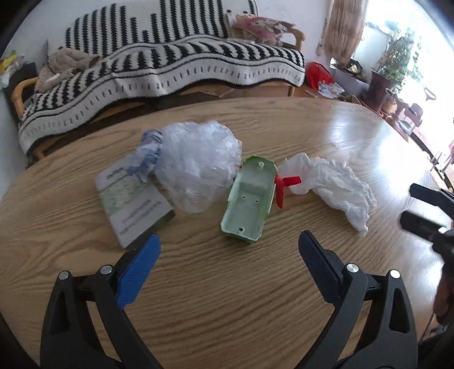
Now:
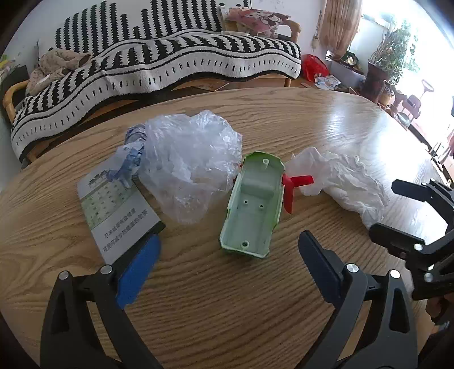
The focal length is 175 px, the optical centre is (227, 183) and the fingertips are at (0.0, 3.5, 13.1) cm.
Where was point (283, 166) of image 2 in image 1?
[275, 168]
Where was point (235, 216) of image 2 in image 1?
[234, 207]
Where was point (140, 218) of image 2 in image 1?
[154, 207]
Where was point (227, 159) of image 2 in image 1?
[229, 161]
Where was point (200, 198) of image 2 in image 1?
[205, 191]
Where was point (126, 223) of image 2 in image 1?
[142, 211]
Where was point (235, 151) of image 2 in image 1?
[236, 154]
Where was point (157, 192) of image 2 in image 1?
[170, 186]
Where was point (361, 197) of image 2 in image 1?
[346, 197]
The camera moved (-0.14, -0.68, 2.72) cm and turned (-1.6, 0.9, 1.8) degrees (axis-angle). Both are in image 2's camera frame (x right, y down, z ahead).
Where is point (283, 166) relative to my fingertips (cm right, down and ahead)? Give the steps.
Same point in image 1: (275, 168)
Lens distortion: too large to triangulate
Depth ≈ 13.6 cm
Right of the camera ≈ 4.5 cm
Down from the camera ≈ -1.4 cm
From the fingertips = (right, down, depth) - fingertips = (4.5, -1.4, 13.6) - (0.0, 3.5, 13.1) = (4.5, -4.9, 0.5) cm
Is that point where the fingertips would close? no
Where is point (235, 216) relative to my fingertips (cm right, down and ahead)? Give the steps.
Same point in image 1: (234, 207)
Lens distortion: small
Corrected for the turn = (234, 207) rotated by (1.6, -0.9, -1.8) degrees = (232, 202)
Parallax in y = 202 - 216 = -14 px
Pixels from centre = 202 - 183 = 19 px
Depth = (focal length * move down - pixels from centre * move ahead) / parallax = (175 * (-0.68) - 19 * 2.72) / (-14) = (-119 - 51.68) / (-14) = -170.68 / (-14) = 12.2 cm
Right of the camera = (x - centre x) * depth / focal length = (235 - 227) * 12.2 / 175 = 0.6 cm
Down from the camera = (y - centre y) * depth / focal length = (216 - 183) * 12.2 / 175 = 2.3 cm
From the fingertips = (right, down, depth) - fingertips = (0.6, 2.3, 12.2) - (0.0, 3.5, 13.1) = (0.6, -1.2, -0.9) cm
Is that point where the fingertips would close? maybe
